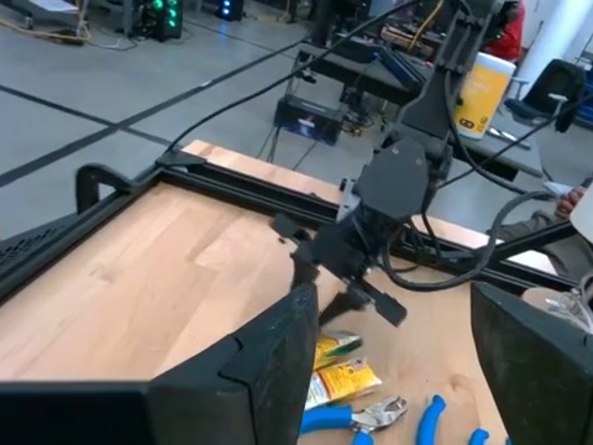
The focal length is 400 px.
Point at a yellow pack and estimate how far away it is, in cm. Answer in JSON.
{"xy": [344, 381], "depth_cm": 39.4}
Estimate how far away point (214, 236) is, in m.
0.548
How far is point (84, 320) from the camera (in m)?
0.385
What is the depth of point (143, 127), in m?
2.554
